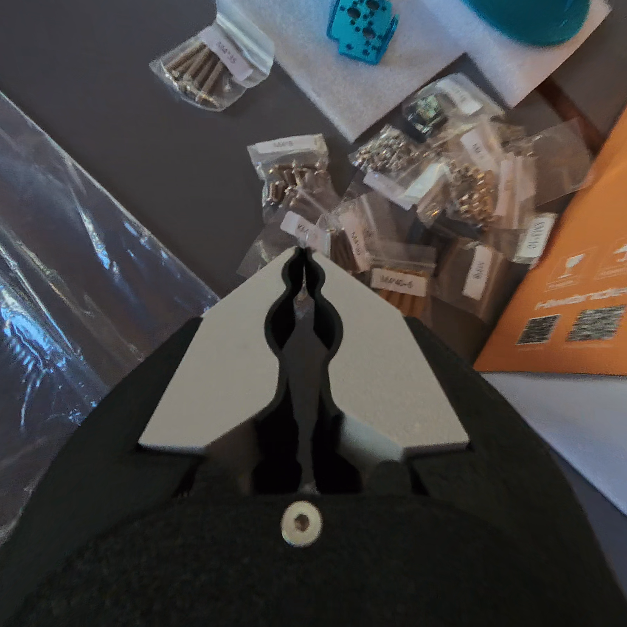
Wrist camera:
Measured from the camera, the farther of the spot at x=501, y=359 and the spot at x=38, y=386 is the spot at x=501, y=359.
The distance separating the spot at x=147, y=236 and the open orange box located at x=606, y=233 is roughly 0.22m.
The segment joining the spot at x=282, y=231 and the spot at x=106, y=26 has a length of 0.13m.
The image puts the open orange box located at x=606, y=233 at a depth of 0.16m.
